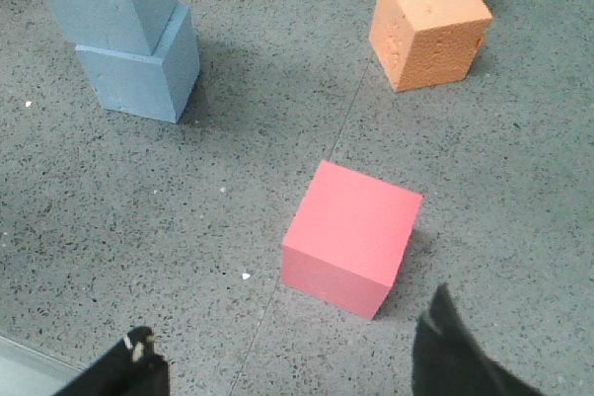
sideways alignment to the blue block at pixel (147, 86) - 4 inches left.
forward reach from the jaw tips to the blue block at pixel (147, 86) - 10 inches.
